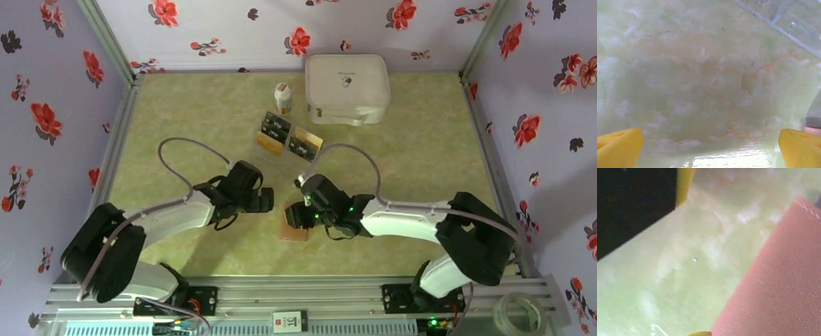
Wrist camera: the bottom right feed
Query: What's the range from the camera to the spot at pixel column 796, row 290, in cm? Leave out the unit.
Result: 11.6
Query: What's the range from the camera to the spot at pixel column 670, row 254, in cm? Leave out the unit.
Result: 18.3
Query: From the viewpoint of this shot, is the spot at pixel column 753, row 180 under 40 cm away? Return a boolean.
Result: True
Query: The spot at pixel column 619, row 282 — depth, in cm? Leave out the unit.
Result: 20.3
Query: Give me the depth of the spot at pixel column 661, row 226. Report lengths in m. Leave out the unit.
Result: 0.188
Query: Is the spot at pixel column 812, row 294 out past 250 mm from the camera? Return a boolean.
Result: False
